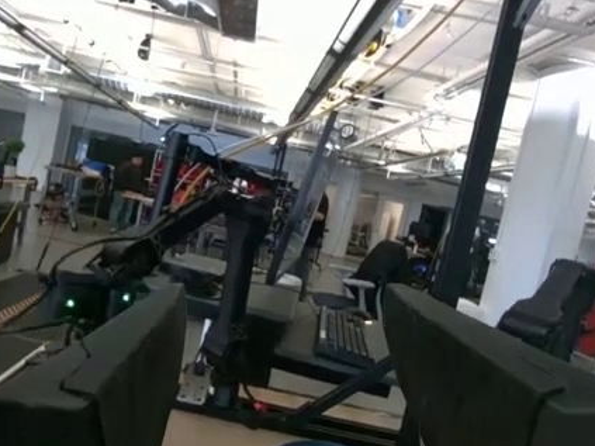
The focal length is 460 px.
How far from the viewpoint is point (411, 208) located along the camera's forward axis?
5602 mm

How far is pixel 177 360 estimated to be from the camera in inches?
3.68

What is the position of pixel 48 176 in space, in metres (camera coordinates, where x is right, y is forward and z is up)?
(-3.177, 5.478, 0.595)

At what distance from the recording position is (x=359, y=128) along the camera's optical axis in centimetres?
554.8

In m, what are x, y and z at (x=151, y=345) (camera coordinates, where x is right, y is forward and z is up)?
(-0.025, 0.076, -0.021)

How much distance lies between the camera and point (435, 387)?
8.5 centimetres

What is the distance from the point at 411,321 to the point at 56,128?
6384 mm

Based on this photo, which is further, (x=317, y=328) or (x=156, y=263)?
(x=317, y=328)

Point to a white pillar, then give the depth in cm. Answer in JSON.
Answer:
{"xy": [550, 206], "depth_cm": 396.3}

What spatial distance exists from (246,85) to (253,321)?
192.66 inches

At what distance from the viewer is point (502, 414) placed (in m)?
0.068

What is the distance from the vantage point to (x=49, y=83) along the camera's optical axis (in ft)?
17.942

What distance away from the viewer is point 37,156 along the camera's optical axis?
17.933 ft

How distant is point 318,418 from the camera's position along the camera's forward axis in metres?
0.921

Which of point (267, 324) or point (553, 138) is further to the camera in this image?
point (553, 138)

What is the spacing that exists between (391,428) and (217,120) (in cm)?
526.7

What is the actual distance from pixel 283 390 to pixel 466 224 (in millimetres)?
528

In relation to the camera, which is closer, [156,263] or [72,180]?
[156,263]
